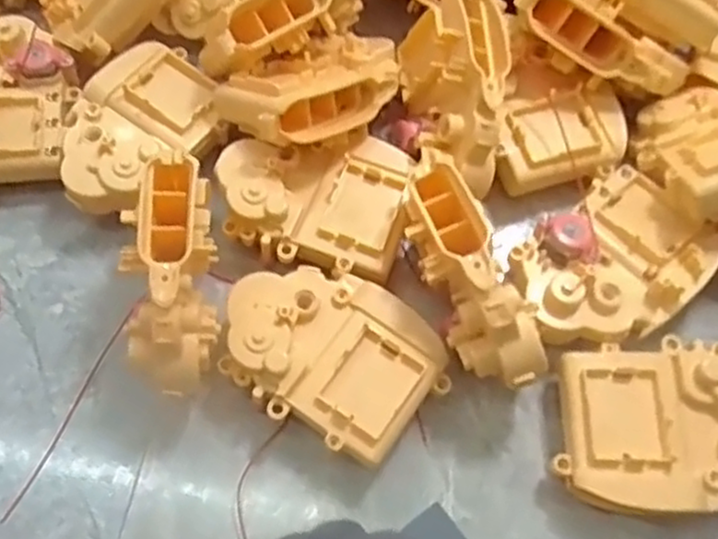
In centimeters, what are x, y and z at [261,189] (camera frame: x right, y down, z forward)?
(-4.7, -3.8, 35.1)

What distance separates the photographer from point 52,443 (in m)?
0.336

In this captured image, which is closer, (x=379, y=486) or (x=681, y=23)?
(x=379, y=486)

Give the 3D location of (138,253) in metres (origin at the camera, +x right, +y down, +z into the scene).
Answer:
(-0.091, -0.007, 0.298)

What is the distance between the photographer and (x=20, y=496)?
32.6cm

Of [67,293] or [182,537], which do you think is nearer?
[182,537]

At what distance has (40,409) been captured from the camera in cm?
34.2

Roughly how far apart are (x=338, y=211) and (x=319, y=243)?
0.019m

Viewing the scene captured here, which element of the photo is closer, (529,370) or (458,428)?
(529,370)

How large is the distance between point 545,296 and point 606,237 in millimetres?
44

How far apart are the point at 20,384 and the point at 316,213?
16.4 centimetres

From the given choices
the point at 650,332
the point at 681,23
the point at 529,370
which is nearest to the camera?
the point at 529,370

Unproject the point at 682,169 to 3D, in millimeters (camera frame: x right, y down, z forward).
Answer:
(151, -47, 351)

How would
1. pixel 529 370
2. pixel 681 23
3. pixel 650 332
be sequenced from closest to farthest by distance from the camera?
pixel 529 370 → pixel 650 332 → pixel 681 23

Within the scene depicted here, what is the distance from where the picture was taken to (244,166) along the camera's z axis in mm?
362

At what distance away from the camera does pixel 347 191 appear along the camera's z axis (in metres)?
0.364

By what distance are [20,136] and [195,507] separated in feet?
0.675

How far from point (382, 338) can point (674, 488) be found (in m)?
0.137

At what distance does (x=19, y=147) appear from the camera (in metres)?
0.366

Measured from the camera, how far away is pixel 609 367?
332 mm

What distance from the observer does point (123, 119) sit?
379mm

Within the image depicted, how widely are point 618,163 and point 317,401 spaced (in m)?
0.198

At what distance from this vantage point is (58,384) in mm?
346
